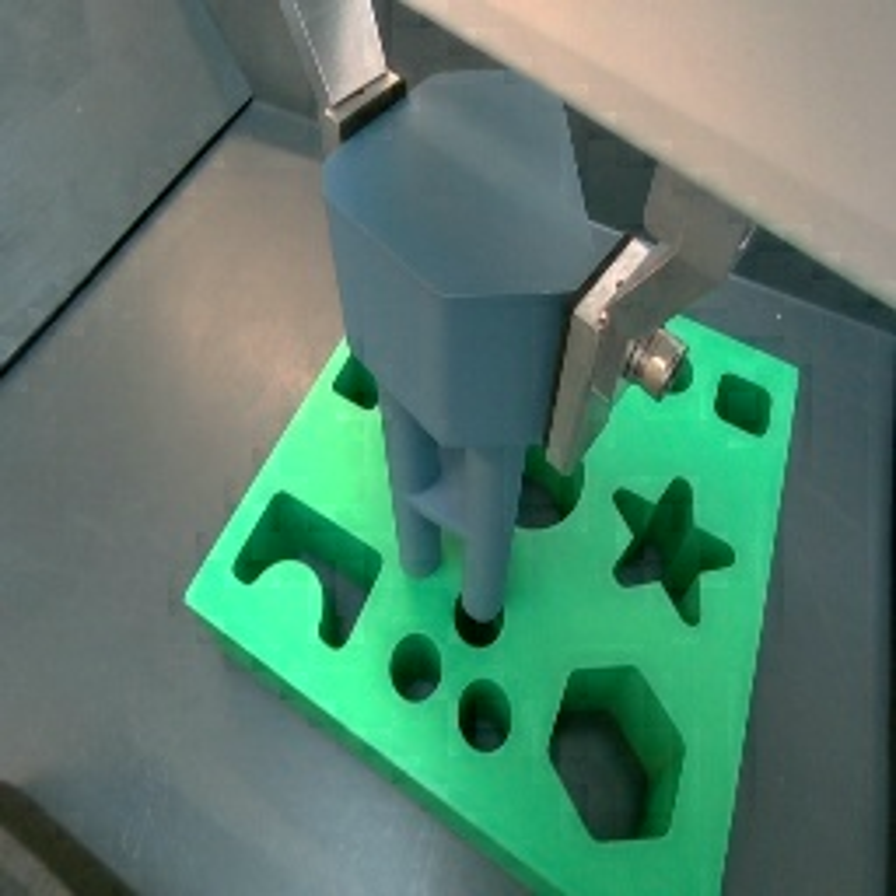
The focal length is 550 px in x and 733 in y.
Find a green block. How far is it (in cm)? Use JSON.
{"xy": [596, 743], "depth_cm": 25.7}
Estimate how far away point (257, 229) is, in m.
0.422
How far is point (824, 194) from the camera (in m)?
0.064
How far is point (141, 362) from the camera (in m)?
0.366
